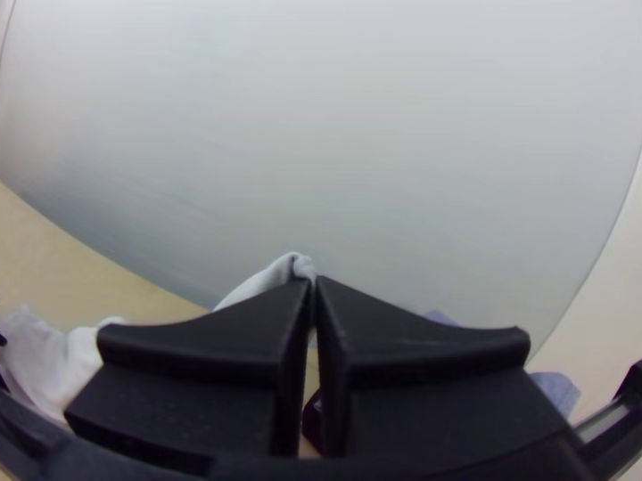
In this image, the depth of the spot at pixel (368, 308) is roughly 6.6 cm.
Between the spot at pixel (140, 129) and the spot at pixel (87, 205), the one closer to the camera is the spot at pixel (140, 129).
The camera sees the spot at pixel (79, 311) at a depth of 35.5 cm.
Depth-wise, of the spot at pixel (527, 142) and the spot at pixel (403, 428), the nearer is the spot at pixel (403, 428).
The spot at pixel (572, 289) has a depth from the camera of 56.0 cm.
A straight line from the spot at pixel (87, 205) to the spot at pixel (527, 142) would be 96.1 cm long.
